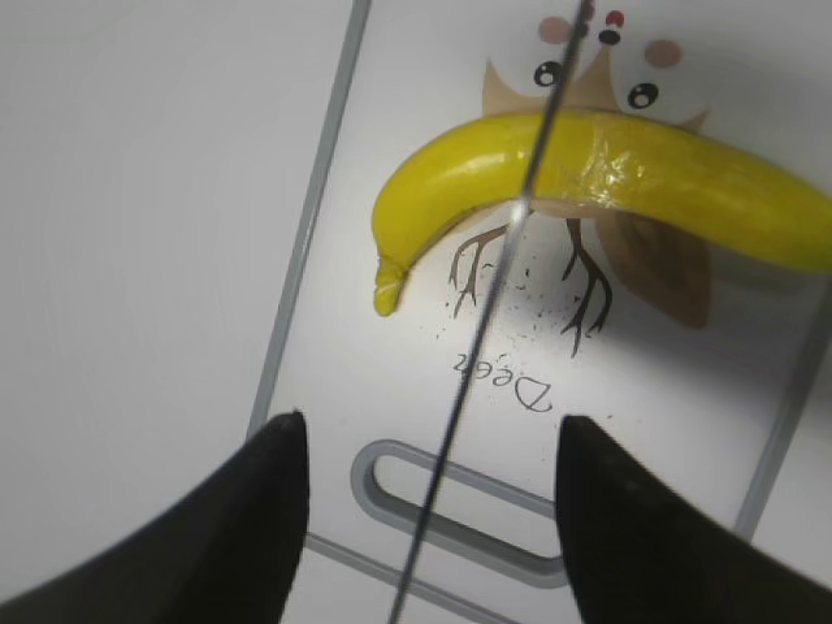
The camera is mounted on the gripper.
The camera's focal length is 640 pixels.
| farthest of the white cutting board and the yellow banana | The white cutting board |
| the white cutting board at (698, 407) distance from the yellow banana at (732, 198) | 9 centimeters |
